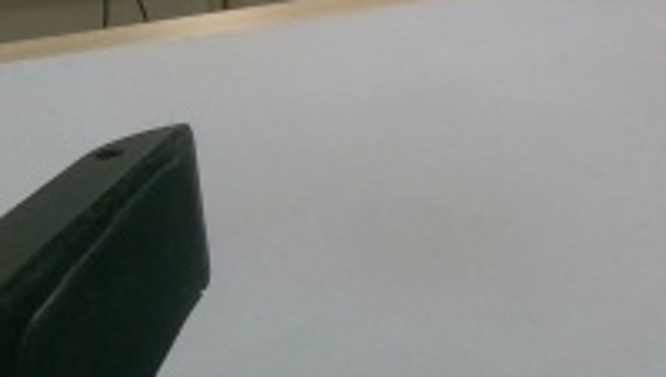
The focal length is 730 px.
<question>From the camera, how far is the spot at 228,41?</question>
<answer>Somewhere near 0.446 metres.</answer>
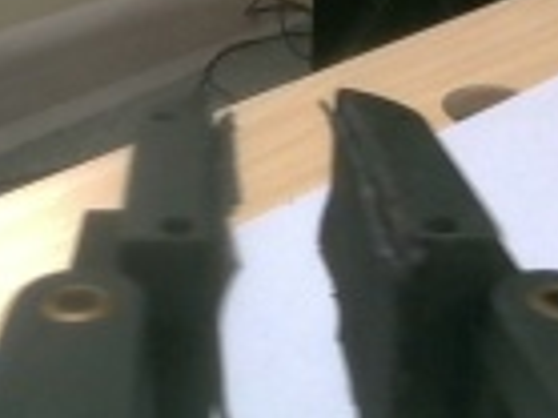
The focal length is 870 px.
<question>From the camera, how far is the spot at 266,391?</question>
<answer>Somewhere near 0.263 metres.</answer>
